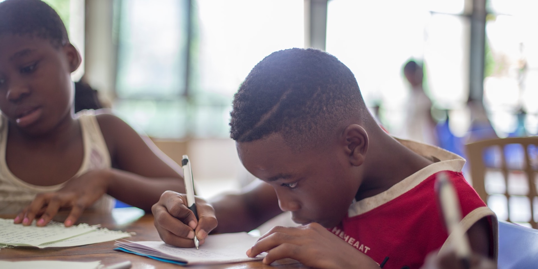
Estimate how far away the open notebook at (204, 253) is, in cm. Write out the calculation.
Edges: (116, 248), (258, 238)
Real span ≈ 25.1 cm
Apparent span = √((258 - 116)² + (248 - 238)²) = 142 px
Focal length ≈ 390 px
Depth = focal length · real span / apparent span = 390 · 25.1 / 142 = 68.9 cm
